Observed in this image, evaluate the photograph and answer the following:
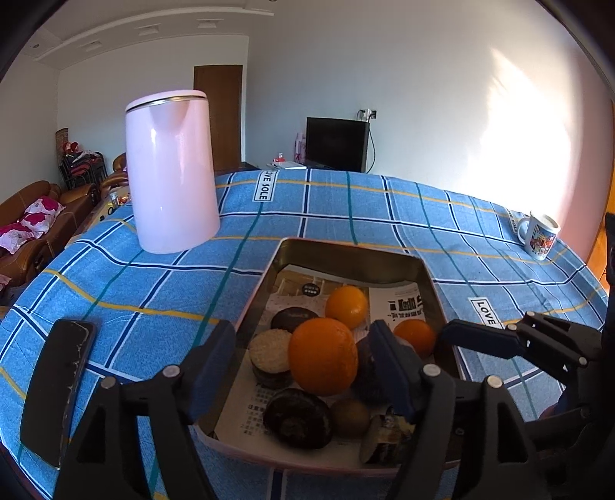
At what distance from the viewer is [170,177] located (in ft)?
0.804

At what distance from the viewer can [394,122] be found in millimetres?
1338

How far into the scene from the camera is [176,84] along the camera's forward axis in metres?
2.627

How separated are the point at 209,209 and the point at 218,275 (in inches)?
4.66

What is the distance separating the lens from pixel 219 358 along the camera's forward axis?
0.296ft

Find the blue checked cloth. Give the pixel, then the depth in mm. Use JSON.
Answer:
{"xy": [346, 215], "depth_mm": 393}

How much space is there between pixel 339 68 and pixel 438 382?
231.1 centimetres

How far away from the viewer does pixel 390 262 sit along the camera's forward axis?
232mm

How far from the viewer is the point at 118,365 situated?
0.140m

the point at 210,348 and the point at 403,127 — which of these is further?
the point at 403,127

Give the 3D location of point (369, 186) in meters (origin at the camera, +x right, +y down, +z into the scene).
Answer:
(0.133, -0.150, 0.428)

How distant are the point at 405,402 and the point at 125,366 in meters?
0.201

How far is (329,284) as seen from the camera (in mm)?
248

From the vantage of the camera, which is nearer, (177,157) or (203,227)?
(177,157)

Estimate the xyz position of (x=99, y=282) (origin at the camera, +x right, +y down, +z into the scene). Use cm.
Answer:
(-25.3, 2.5, 21.4)

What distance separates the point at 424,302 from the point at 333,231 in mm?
190

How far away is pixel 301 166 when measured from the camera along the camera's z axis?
2.108 meters

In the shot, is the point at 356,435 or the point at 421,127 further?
the point at 421,127
